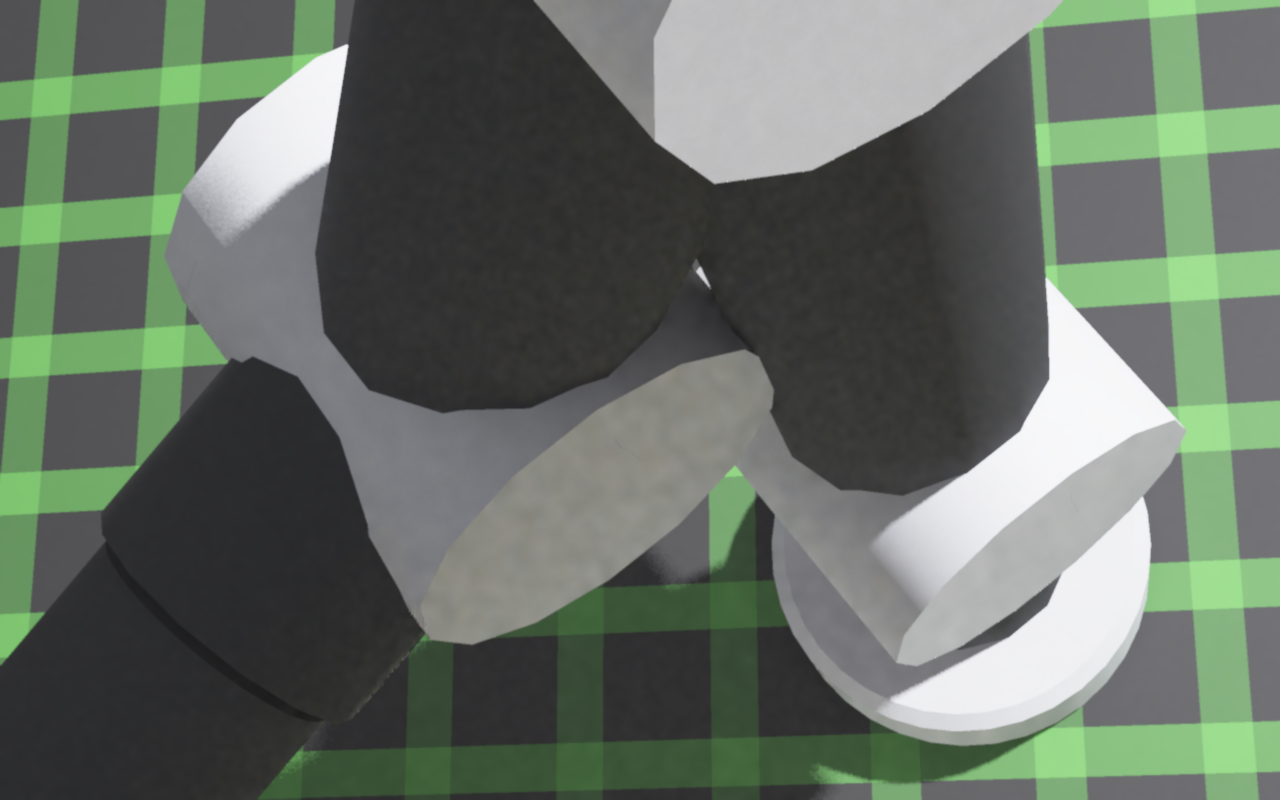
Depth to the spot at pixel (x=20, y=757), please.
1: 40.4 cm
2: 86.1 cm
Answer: 1
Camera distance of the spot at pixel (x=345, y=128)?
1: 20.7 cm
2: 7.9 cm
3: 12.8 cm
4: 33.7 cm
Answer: 4
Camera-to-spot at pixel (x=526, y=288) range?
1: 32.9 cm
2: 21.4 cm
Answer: 1
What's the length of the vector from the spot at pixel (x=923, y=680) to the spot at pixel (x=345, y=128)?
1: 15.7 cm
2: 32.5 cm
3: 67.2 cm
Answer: 2
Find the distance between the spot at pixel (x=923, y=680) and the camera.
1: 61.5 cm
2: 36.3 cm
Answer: 1
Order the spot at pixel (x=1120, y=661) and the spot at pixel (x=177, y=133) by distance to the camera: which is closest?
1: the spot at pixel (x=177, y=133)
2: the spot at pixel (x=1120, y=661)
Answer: 2
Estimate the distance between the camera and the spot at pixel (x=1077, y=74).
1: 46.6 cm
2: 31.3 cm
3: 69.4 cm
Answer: 3
